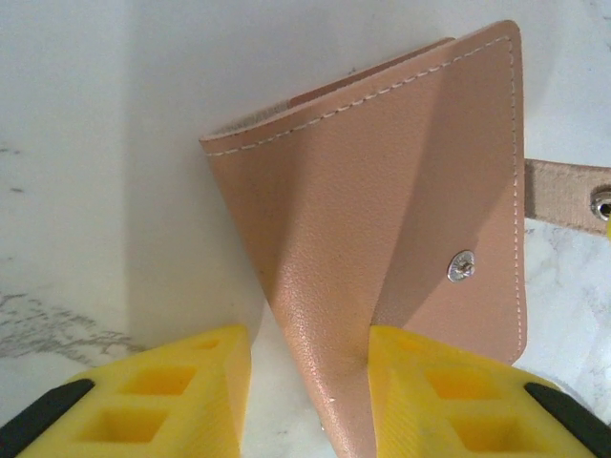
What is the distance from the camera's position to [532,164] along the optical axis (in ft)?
0.362

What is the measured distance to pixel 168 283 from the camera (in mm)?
79

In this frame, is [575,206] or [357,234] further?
[575,206]

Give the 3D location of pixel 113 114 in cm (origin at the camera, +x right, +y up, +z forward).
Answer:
(-3.5, 2.0, 6.7)

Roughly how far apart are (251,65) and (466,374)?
0.248ft

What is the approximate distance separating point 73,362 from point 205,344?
0.99 inches

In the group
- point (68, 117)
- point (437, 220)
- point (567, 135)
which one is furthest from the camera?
point (567, 135)

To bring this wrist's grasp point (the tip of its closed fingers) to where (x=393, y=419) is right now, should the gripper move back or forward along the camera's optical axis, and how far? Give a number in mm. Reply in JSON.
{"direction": "back", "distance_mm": 26}

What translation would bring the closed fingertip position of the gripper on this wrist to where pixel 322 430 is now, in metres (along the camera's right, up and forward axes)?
(0.005, -0.034, 0.021)

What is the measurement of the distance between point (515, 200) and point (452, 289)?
2.8 centimetres

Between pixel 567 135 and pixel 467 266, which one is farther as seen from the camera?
pixel 567 135

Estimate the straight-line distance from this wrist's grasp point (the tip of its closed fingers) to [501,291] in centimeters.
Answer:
5.8

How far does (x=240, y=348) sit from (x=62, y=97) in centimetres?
5.9

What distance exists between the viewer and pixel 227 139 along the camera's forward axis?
65 mm

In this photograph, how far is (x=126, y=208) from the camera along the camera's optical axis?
72 mm

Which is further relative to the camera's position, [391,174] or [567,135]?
[567,135]

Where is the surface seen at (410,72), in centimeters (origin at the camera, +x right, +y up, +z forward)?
(2.0, 3.0, 7.1)

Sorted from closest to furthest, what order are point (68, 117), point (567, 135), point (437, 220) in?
point (68, 117) → point (437, 220) → point (567, 135)

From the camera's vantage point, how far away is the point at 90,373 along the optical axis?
0.220ft

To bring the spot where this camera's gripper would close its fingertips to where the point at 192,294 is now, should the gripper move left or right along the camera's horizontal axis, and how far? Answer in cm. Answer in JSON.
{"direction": "left", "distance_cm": 2.6}

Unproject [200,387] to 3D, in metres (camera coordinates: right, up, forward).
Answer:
(-0.018, -0.027, 0.063)

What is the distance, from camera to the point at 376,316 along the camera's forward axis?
89mm

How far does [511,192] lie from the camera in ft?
0.307

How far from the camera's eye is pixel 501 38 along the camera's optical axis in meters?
0.076

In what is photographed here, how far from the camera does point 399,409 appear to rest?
6.6cm

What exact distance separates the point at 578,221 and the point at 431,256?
1.96 inches
